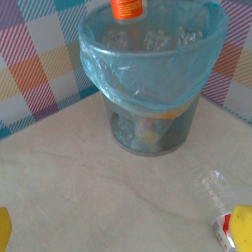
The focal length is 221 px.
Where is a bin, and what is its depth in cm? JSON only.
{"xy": [147, 84], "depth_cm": 35.3}
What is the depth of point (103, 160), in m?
0.547
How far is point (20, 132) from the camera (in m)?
0.643
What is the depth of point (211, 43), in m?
0.327
